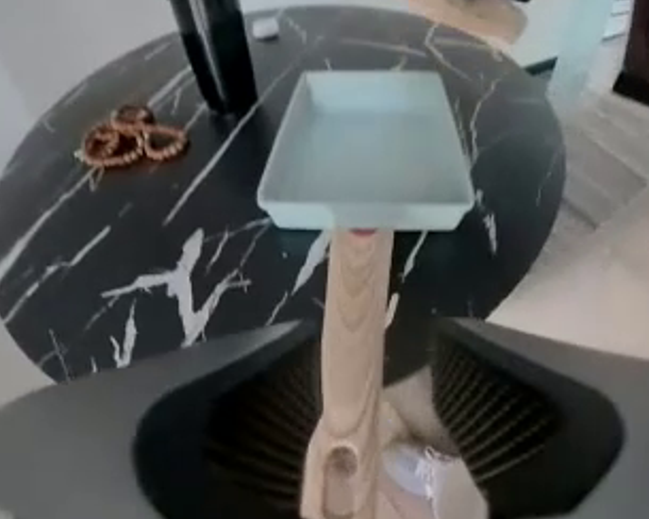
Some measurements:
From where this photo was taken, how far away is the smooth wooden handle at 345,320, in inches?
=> 8.0 inches.
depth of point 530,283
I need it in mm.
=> 209 millimetres.
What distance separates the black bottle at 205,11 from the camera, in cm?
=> 25.8 centimetres.
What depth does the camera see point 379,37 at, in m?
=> 0.436 metres.
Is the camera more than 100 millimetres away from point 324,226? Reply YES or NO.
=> YES.
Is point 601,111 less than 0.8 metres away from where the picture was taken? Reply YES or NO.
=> NO.
